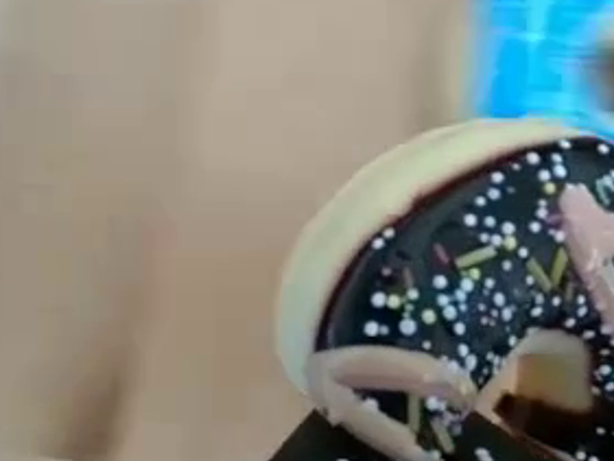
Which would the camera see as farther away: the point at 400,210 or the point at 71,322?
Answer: The point at 71,322 is more distant.
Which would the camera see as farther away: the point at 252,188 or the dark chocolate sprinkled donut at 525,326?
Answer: The point at 252,188 is more distant.
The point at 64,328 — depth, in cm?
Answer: Roughly 16.7 centimeters from the viewpoint.
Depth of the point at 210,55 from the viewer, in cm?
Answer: Somewhere near 17.2 centimeters.
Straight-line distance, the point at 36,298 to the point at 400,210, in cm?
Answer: Around 10.9 centimeters.
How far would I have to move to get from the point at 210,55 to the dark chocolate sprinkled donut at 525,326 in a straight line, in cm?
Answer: Best guess: 10.8 centimeters.
